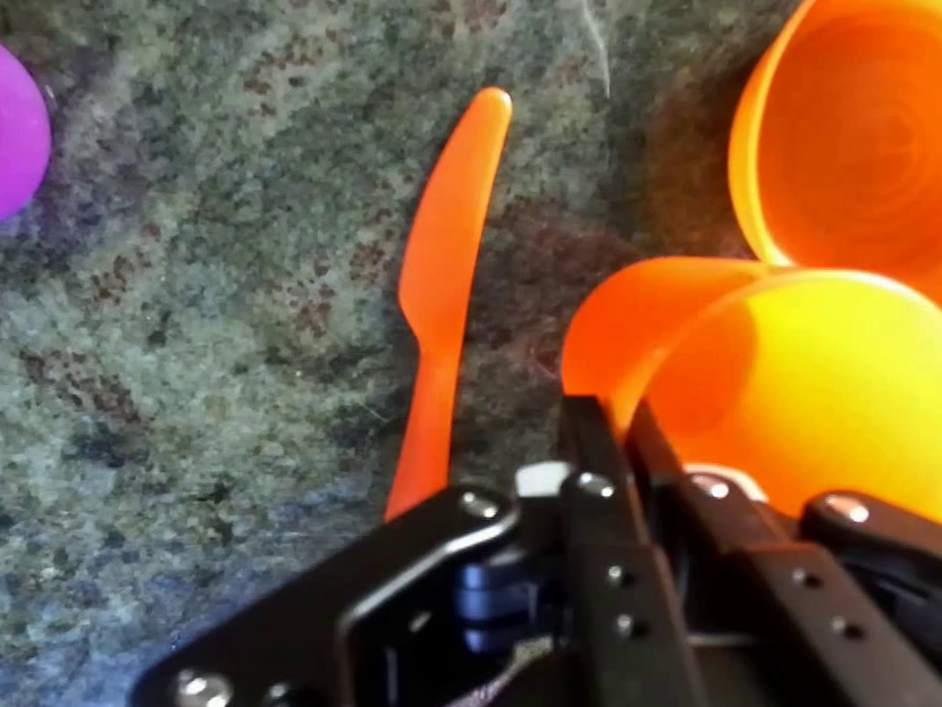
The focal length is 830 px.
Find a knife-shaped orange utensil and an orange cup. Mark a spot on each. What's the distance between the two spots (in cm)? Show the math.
Knife-shaped orange utensil: pixel (439, 285), depth ≈ 26.3 cm
Orange cup: pixel (800, 375), depth ≈ 22.3 cm
Difference in the image plane ≈ 10.1 cm
Depth difference = 26.3 − 22.3 = 4.0 cm
Distance = √(difference in the image plane² + depth difference²) = √(10.1² + 4.0²) = 10.9 cm
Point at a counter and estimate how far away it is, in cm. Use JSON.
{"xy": [204, 385], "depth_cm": 26.8}
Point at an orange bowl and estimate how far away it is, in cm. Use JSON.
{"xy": [932, 143], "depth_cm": 26.5}
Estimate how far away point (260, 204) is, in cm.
25.7
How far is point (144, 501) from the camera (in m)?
0.28
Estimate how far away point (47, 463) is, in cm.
27.0
